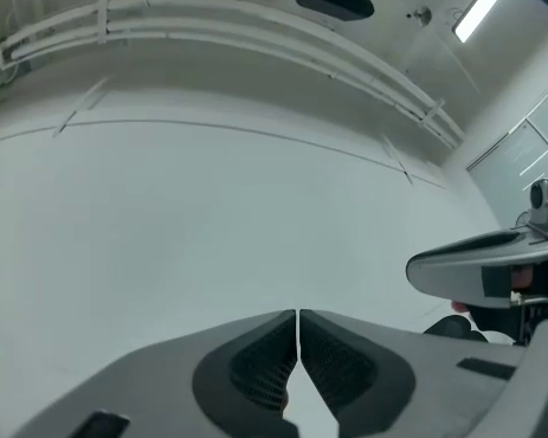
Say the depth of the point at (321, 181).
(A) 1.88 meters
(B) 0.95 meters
(B)
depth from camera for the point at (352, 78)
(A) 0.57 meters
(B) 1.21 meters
(B)
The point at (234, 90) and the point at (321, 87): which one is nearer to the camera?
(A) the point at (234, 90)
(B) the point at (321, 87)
(A)
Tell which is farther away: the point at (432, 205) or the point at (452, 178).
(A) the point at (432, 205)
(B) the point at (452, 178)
(B)
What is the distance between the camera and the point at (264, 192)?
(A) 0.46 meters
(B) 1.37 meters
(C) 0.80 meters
(C)
